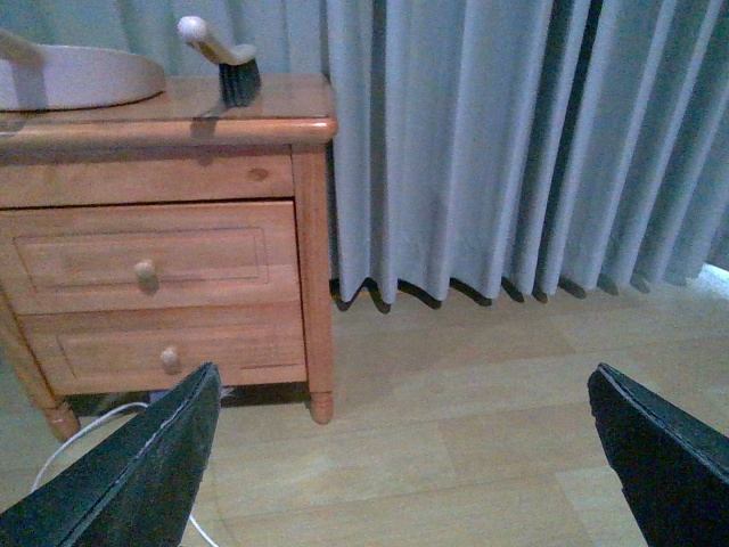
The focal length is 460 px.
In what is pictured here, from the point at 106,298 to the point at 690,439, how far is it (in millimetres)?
655

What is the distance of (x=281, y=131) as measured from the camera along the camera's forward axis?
1.694 feet

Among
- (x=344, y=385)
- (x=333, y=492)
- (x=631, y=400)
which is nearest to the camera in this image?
(x=631, y=400)

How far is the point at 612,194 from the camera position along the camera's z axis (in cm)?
88.8

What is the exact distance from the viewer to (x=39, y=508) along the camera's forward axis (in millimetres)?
62

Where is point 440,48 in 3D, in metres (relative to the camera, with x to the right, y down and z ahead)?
(0.137, -0.417, 0.815)

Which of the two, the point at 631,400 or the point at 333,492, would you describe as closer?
the point at 631,400

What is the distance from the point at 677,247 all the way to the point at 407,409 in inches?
26.25

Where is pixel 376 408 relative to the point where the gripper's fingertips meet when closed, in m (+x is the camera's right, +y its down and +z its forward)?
(0.014, 0.214, 0.729)

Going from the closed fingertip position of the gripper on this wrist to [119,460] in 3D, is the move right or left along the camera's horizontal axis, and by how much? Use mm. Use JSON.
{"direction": "left", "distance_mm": 46}

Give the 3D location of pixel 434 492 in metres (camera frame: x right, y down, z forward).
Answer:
(0.106, 0.323, 0.683)

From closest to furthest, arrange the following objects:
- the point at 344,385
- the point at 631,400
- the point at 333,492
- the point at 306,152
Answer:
the point at 631,400 < the point at 306,152 < the point at 333,492 < the point at 344,385

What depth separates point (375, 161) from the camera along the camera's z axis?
0.861m

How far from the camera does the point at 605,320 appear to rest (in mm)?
1045

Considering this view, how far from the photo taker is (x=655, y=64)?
81.1 cm

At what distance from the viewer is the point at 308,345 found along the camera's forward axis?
26.75 inches

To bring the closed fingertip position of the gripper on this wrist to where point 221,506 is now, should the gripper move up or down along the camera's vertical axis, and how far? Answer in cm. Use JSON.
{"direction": "down", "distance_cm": 30.7}

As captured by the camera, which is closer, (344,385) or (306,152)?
(306,152)

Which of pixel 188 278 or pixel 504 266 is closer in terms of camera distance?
pixel 188 278

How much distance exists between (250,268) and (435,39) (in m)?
0.545

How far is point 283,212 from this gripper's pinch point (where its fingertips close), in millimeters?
497

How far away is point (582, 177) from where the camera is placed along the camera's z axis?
2.957ft

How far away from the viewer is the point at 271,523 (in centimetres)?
63.1

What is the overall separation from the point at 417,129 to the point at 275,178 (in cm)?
40.2

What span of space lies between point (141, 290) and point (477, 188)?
2.077 feet

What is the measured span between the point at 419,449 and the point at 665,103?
2.568ft

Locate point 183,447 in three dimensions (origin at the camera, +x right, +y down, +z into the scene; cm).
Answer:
(-3.4, 3.1, 8.4)
